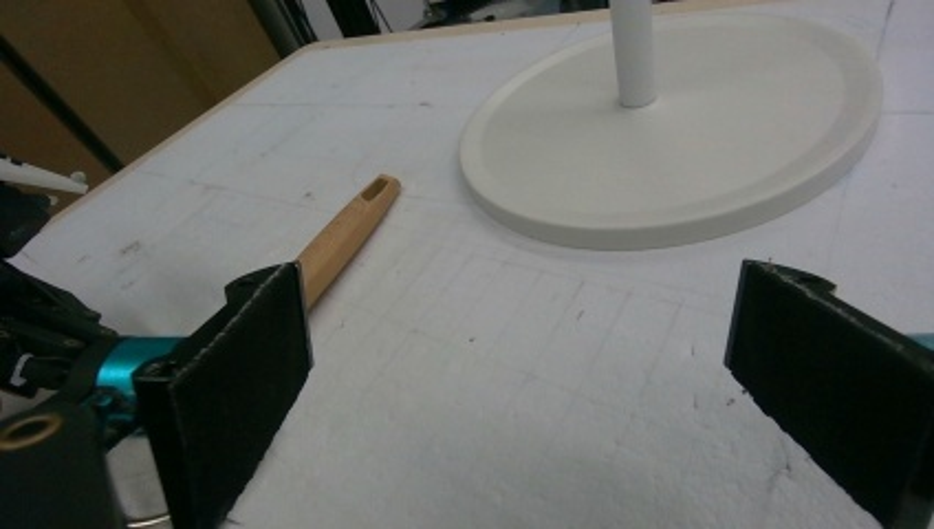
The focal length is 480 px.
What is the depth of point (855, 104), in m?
0.202
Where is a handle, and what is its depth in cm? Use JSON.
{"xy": [342, 236], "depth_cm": 25.1}
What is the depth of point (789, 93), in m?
0.222
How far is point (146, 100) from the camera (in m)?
1.678
